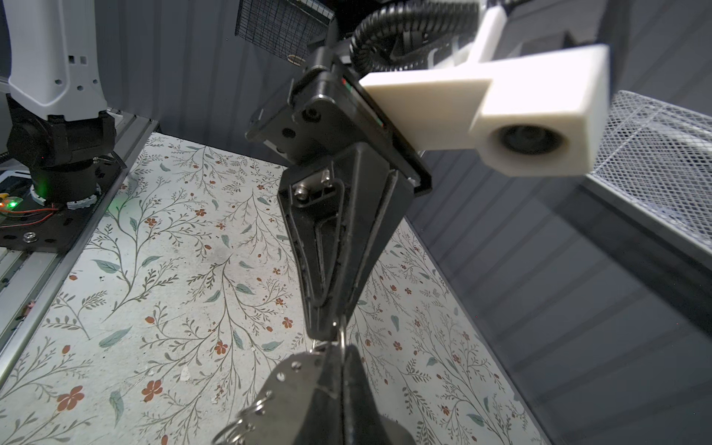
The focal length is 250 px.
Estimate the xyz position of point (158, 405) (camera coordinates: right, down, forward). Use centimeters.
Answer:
(-19.1, 18.4, 25.9)

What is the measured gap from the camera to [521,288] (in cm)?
53.8

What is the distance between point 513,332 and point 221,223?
64.3 cm

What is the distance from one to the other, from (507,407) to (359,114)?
57.5 cm

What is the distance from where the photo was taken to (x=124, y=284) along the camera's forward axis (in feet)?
1.072

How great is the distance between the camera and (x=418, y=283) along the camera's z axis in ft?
1.977

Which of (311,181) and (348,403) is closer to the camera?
(348,403)

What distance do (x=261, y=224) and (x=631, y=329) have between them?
0.653 metres

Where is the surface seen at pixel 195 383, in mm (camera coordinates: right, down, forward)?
(-168, 179, 286)

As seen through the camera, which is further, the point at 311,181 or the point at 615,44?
the point at 311,181

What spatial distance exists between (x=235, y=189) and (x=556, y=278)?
683mm

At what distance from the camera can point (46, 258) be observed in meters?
0.311

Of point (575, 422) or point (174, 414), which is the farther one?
point (575, 422)

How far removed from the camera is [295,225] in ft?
0.447

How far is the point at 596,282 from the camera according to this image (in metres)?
0.437

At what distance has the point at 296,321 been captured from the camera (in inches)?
15.50

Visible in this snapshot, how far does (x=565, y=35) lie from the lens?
0.069m
